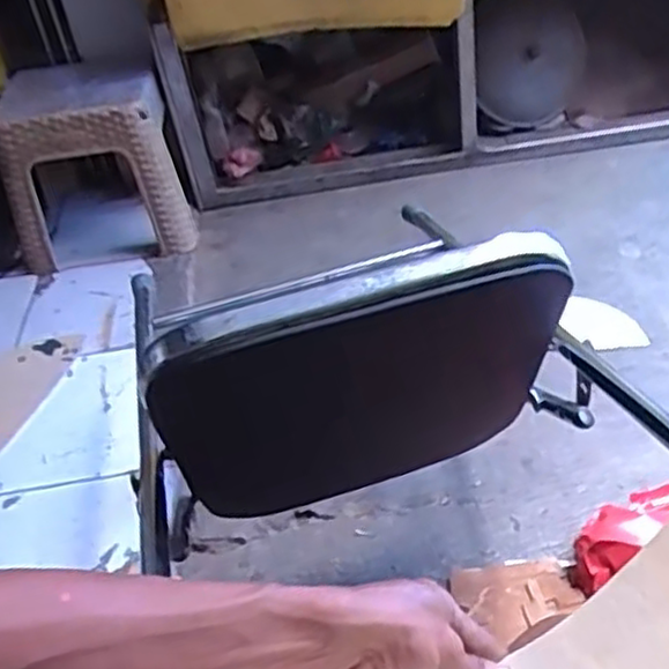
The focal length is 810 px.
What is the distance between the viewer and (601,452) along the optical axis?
1063mm

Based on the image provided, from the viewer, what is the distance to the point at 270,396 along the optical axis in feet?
2.31

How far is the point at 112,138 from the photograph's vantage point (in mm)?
1456

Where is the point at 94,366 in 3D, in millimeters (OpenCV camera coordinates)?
(-384, 54, 1337)

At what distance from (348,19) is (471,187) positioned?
0.41 meters

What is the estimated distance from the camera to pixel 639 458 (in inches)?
40.98

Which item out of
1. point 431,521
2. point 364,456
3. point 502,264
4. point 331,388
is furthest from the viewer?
point 431,521

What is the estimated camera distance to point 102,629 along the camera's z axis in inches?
15.86

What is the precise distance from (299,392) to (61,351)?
0.77 meters

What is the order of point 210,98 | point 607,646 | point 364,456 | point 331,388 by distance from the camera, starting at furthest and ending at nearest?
point 210,98 → point 364,456 → point 331,388 → point 607,646

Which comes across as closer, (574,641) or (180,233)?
(574,641)

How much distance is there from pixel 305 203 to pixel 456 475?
852 mm

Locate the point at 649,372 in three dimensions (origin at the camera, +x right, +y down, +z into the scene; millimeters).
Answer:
(468, 57, 1170)

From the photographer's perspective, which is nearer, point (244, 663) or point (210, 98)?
point (244, 663)

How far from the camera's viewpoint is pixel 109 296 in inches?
58.31

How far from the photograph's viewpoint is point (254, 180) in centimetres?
176.3

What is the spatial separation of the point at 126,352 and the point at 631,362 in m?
0.80

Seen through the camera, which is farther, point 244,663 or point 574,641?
point 574,641

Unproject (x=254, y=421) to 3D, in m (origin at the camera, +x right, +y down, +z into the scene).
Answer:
(-0.070, 0.078, 0.731)

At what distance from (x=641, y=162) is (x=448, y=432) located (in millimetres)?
1071

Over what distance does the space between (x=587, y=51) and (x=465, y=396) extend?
121.5 cm

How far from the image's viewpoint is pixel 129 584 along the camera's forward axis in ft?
1.39

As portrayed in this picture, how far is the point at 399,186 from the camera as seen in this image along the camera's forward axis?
1.70 metres
